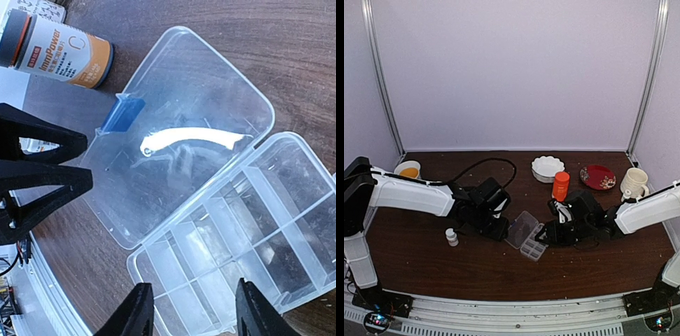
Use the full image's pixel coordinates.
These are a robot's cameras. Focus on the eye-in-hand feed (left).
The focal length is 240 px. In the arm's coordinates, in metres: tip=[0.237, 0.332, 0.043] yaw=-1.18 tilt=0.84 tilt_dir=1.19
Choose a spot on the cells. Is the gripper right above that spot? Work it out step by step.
Cells: at (314, 238)
Where the gripper would land: (231, 275)
Error right in the image: about 0.043 m
Error up in the image: about 0.022 m
Image right, in the arm's axes = (cos(yaw), sin(yaw)) = (cos(-1.18), sin(-1.18)) = (0.381, -0.925)
Image up, in the arm's axes = (-sin(yaw), cos(yaw)) = (0.925, 0.381)
Move = error right * image right + error up * image up = 0.043 * (0.381, -0.925) + 0.022 * (0.925, 0.381) = (0.037, -0.031) m
Target = tip + move = (0.237, 0.332) + (0.037, -0.031) = (0.274, 0.301) m
Length of the move = sqrt(0.037^2 + (-0.031)^2) = 0.048 m
Lined up (within 0.02 m)? 0.048 >= 0.02, so no
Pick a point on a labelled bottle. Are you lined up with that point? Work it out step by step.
Labelled bottle: at (55, 52)
Where the gripper would land: (231, 275)
Error right in the image: about -0.116 m
Error up in the image: about 0.159 m
Image right, in the arm's axes = (cos(yaw), sin(yaw)) = (cos(-1.18), sin(-1.18)) = (0.381, -0.925)
Image up, in the arm's axes = (-sin(yaw), cos(yaw)) = (0.925, 0.381)
Move = error right * image right + error up * image up = -0.116 * (0.381, -0.925) + 0.159 * (0.925, 0.381) = (0.103, 0.168) m
Target = tip + move = (0.237, 0.332) + (0.103, 0.168) = (0.340, 0.500) m
Length of the move = sqrt(0.103^2 + 0.168^2) = 0.197 m
Lined up (within 0.02 m)? 0.197 >= 0.02, so no
